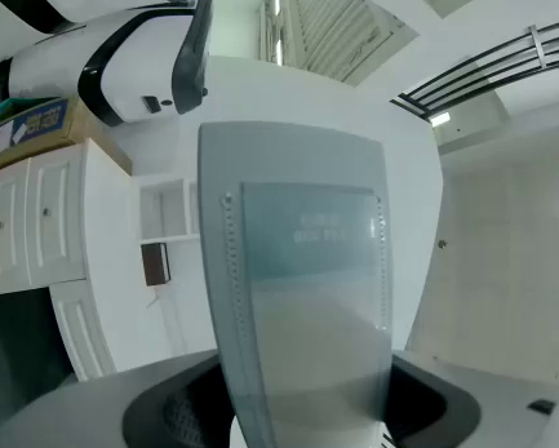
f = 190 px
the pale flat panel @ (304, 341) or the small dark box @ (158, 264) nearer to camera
the pale flat panel
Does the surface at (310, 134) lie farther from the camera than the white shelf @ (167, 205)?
nope
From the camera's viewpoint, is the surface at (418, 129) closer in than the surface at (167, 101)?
nope
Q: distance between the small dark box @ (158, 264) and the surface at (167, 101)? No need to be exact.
74cm
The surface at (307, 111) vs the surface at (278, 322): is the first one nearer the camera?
nope
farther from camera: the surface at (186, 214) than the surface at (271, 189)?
yep
